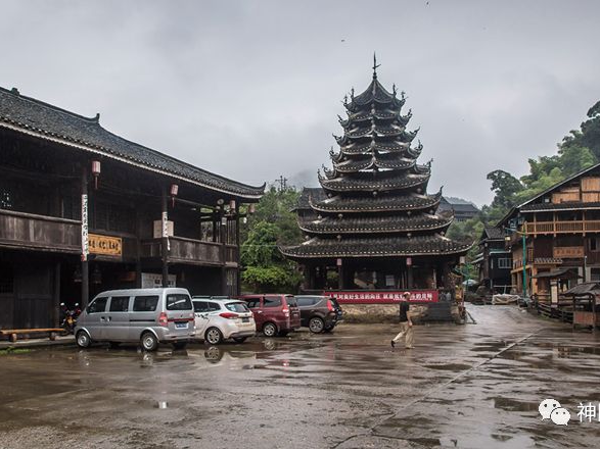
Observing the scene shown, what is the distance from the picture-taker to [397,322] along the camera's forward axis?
36.1 m

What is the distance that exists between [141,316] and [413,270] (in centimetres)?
2672

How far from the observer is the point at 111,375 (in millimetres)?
11532

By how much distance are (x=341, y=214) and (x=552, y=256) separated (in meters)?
21.6

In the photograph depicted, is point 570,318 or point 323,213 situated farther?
point 323,213

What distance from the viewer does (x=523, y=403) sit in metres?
8.69

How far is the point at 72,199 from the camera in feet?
70.5

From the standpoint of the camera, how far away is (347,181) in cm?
4263

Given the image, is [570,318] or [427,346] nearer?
[427,346]

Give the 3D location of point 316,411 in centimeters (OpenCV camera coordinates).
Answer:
(21, 243, 799)

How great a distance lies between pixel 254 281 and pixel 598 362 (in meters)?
32.7

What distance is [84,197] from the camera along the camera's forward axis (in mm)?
19708

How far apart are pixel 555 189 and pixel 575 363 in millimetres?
41412

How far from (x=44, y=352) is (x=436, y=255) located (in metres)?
25.8

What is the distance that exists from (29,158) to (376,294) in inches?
911

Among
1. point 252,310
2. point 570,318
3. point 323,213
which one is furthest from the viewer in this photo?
point 323,213

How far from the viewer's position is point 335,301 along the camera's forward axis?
3205 cm

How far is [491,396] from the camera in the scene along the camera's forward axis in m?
9.28

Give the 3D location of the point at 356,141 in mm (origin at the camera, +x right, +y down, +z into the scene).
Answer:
(4074, -6059, 44883)

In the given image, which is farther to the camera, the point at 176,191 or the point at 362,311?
the point at 362,311

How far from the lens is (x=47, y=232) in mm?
18523

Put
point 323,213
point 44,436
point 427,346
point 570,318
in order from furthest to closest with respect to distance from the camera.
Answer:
point 323,213 → point 570,318 → point 427,346 → point 44,436

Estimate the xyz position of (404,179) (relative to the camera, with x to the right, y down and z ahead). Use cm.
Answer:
(693, -303, 4124)
